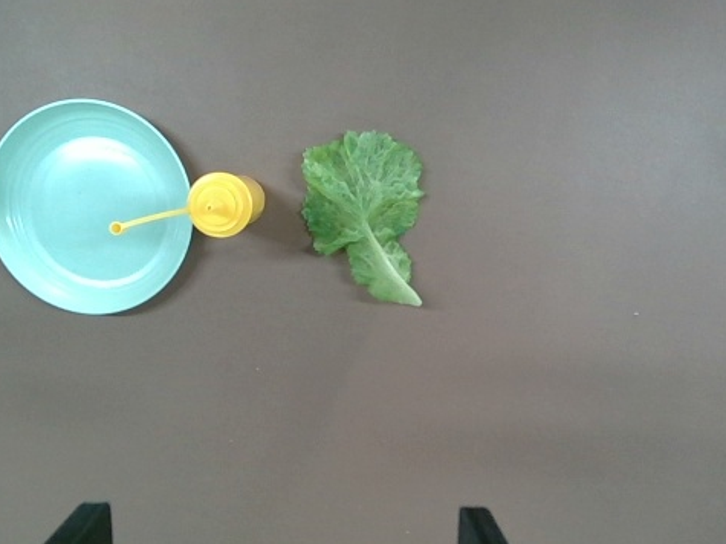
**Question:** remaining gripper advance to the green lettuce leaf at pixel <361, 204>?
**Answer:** 15.7 in

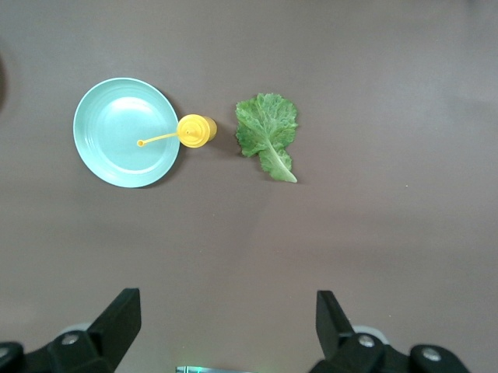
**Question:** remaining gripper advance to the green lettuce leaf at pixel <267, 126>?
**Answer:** 15.7 in

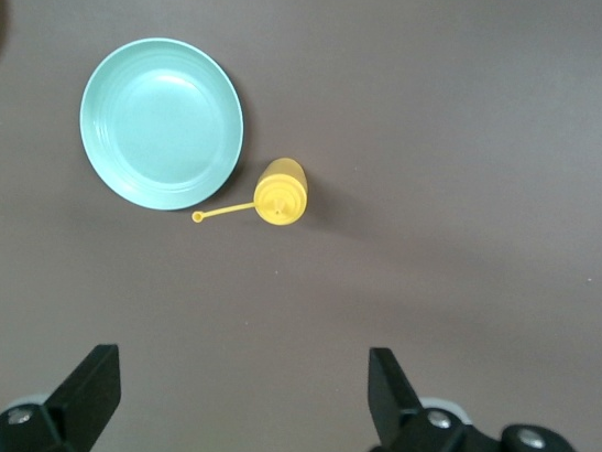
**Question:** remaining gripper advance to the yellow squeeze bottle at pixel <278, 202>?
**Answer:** 8.6 in

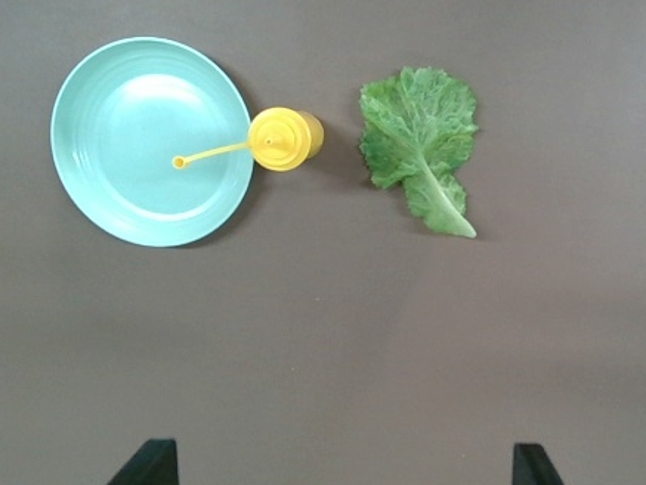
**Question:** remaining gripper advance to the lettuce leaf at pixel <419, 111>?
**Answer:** 15.8 in

